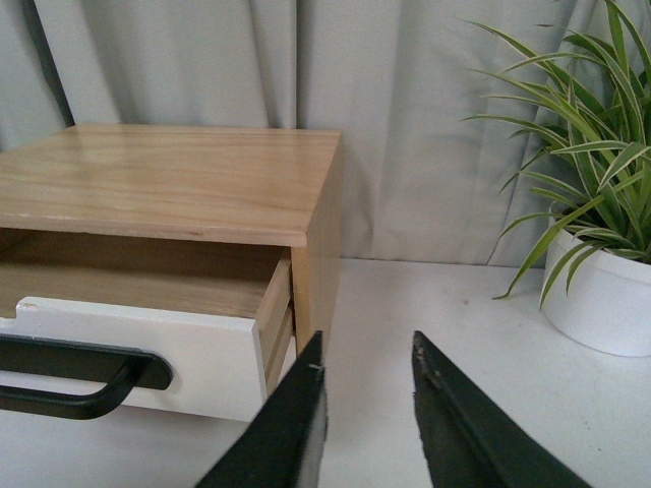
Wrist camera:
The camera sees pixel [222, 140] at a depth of 18.3 in.
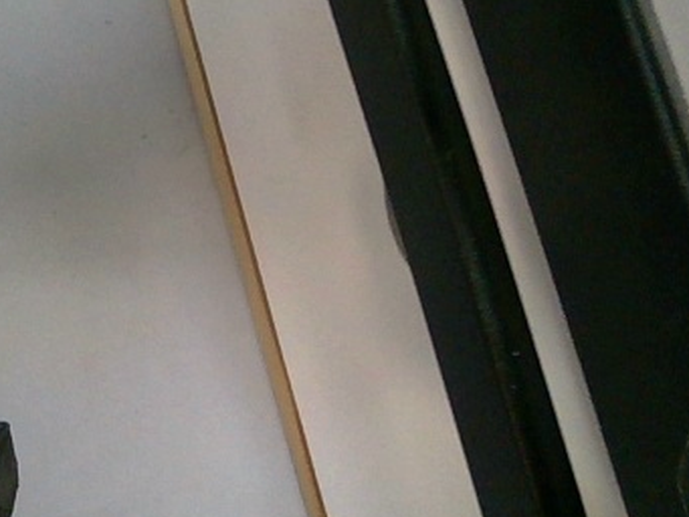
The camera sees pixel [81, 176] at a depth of 9.6 in.
